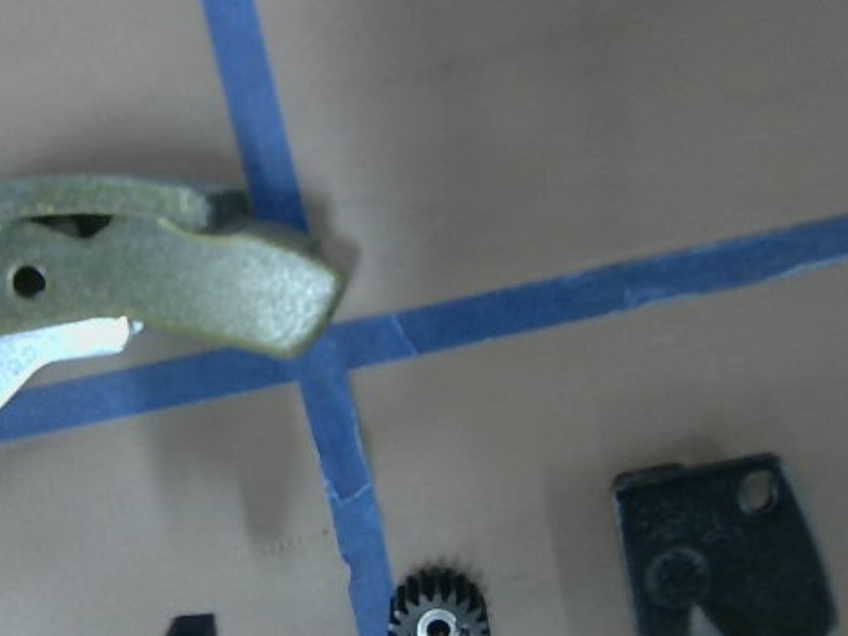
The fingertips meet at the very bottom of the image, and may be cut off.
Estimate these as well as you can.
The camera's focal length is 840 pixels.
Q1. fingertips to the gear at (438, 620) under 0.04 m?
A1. yes

